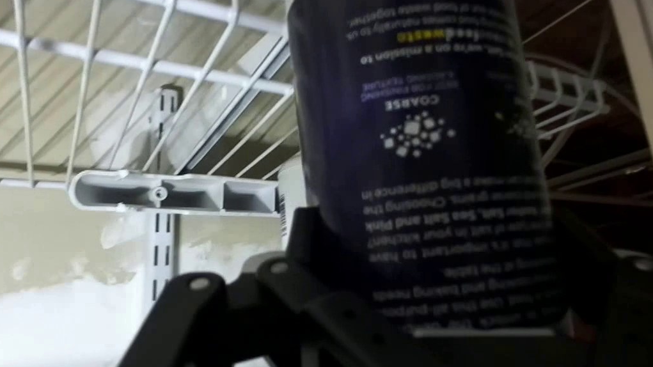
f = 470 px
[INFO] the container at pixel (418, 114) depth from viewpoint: 12 cm
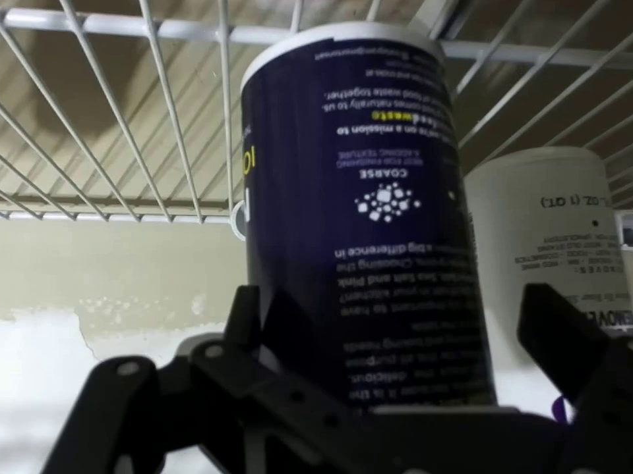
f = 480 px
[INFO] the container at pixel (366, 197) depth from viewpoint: 14 cm
